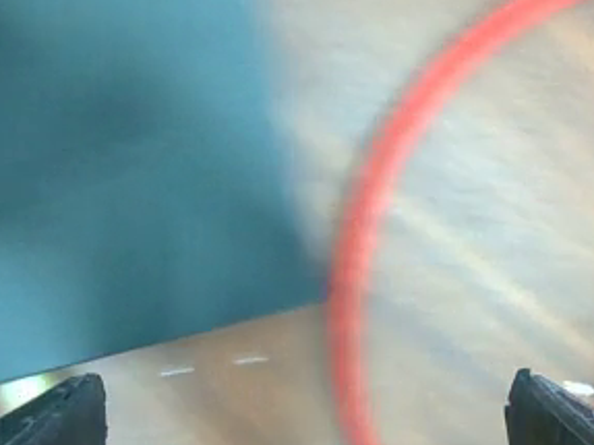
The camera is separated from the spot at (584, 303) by 0.251 m.
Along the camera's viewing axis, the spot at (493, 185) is 0.244 m out.
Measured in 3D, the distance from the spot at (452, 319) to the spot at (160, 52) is 0.116 m.
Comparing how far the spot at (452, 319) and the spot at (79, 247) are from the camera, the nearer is the spot at (79, 247).
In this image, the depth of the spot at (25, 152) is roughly 0.206 m.
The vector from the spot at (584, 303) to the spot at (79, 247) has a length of 0.152 m.
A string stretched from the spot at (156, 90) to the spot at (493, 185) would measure 0.103 m.
